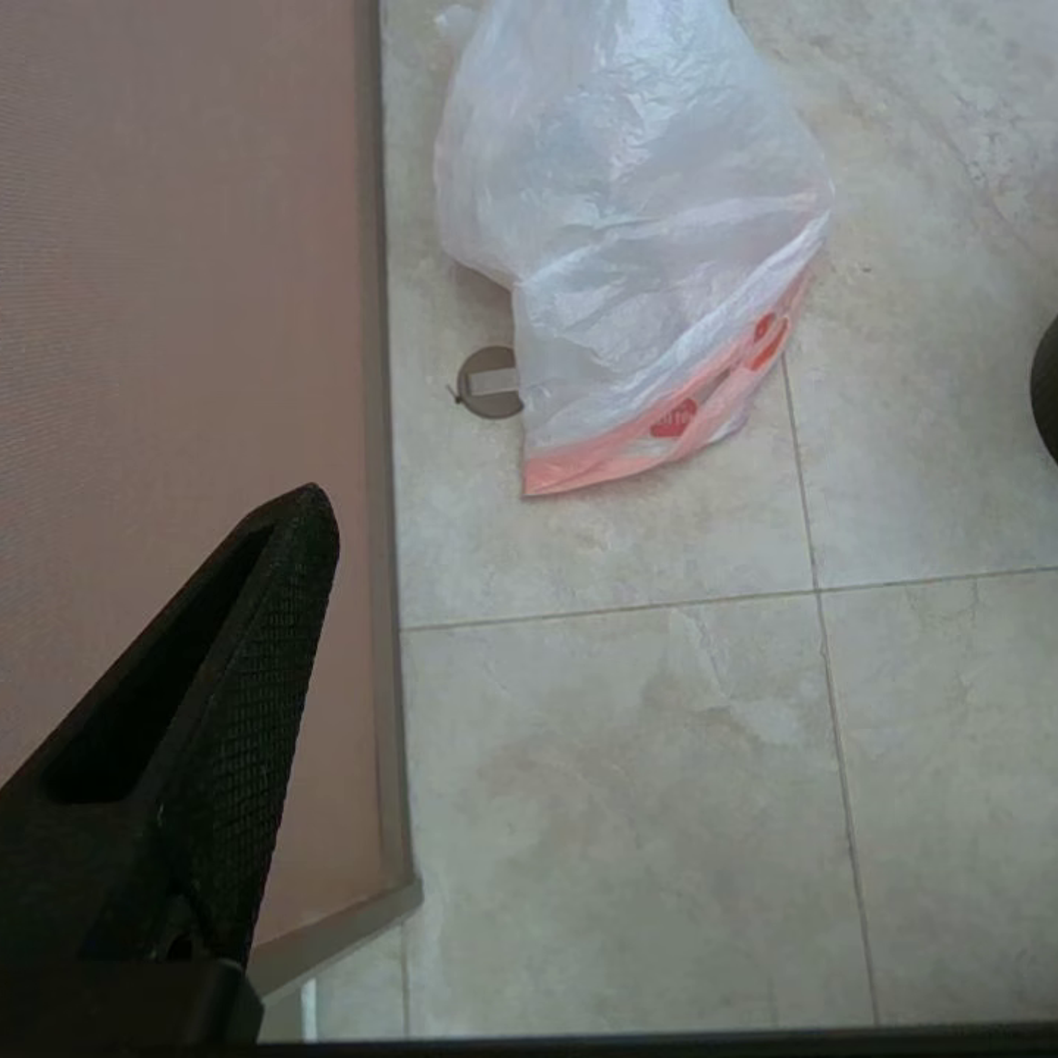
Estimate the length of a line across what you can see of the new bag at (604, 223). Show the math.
True span: about 26.5 cm
Edges: (469, 267), (822, 154)
Apparent span = sqrt((822 - 469)^2 + (267 - 154)^2) = 371 px
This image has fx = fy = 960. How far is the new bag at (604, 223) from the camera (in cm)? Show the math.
Depth = focal length * true span / apparent span = 960 * 26.5 / 371 = 68.6 cm
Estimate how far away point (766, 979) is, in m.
0.618
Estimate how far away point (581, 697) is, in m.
0.659
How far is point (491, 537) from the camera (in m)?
0.684
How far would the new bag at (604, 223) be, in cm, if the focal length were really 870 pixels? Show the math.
Depth = focal length * true span / apparent span = 870 * 26.5 / 371 = 62.1 cm
